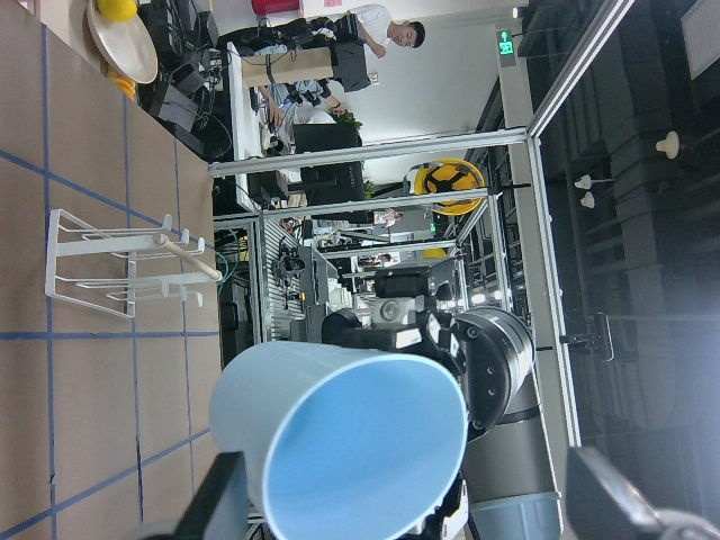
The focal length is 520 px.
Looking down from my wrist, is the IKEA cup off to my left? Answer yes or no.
Yes
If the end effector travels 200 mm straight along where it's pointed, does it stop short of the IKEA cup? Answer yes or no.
No
